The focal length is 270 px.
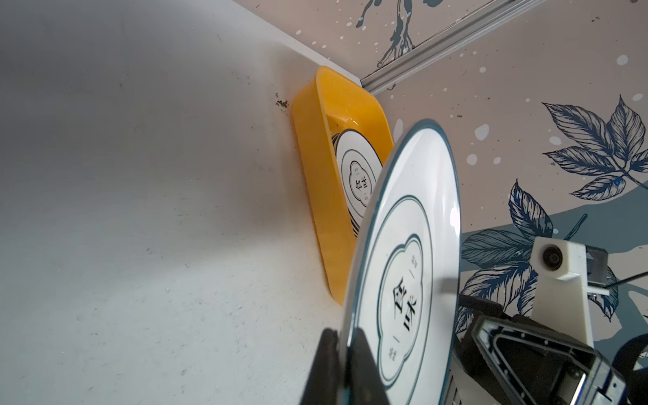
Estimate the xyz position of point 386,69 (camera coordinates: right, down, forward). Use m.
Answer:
(0.167, -0.334, 0.703)

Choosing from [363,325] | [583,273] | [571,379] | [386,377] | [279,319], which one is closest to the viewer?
[363,325]

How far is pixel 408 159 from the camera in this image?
0.138 metres

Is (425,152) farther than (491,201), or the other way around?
(491,201)

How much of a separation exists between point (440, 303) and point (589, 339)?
12.0cm

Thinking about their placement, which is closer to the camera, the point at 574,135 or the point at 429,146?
the point at 429,146

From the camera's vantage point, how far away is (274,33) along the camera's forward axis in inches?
17.77

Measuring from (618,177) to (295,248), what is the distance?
0.592 m

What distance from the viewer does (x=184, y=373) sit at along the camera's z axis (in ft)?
0.785

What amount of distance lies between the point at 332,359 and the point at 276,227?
0.280 m

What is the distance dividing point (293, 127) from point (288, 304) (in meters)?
0.243

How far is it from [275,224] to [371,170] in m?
0.228

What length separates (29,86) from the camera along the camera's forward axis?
202 millimetres

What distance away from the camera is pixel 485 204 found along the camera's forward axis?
0.605 metres

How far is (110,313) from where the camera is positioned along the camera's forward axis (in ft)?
0.693

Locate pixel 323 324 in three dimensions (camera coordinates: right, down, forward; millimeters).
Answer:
(0, 151, 377)

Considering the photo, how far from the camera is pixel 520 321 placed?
0.236 metres

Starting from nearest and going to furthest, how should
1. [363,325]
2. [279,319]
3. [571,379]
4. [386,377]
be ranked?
[363,325] < [386,377] < [571,379] < [279,319]

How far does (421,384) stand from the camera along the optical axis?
0.176 meters

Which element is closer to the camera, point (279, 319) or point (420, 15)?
point (279, 319)

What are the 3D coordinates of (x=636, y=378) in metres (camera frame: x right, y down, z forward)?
(0.252, 0.133, 0.214)

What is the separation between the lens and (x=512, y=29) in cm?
54.9

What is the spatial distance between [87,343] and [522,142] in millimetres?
709
